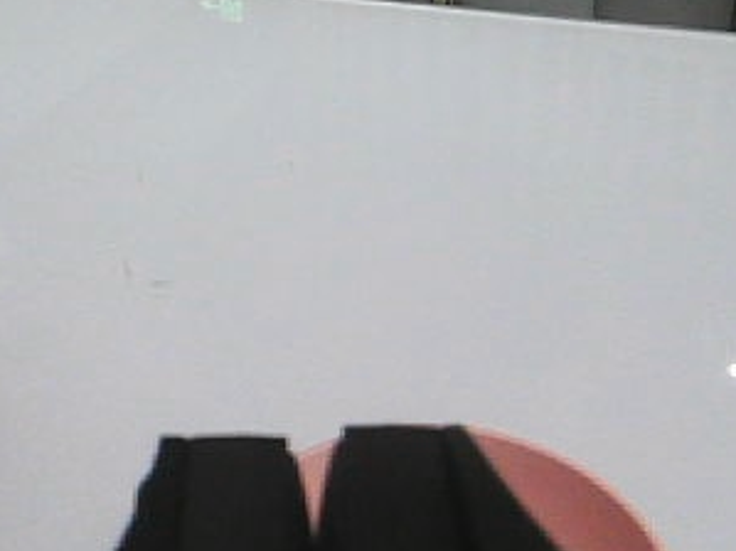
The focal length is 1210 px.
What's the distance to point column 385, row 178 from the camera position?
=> 67.5 cm from the camera.
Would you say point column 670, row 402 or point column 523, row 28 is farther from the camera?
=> Probably point column 523, row 28.
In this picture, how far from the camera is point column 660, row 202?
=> Depth: 65.2 cm.
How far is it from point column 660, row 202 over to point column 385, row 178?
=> Approximately 14.7 cm.
